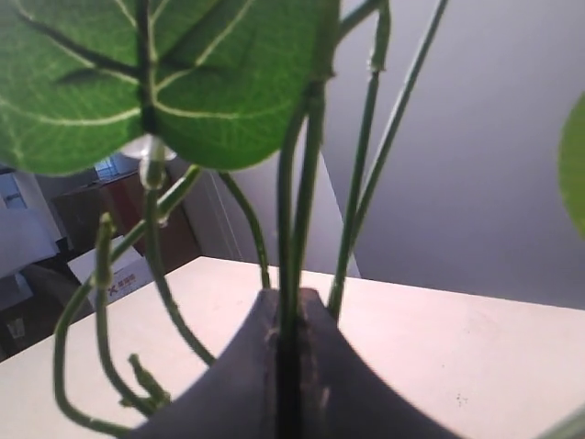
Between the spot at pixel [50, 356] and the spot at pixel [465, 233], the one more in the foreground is the spot at pixel [50, 356].
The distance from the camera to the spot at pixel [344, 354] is 8.5 cm.
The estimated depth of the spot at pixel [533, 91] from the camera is 58.3 cm.
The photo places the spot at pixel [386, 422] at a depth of 6.4 cm.
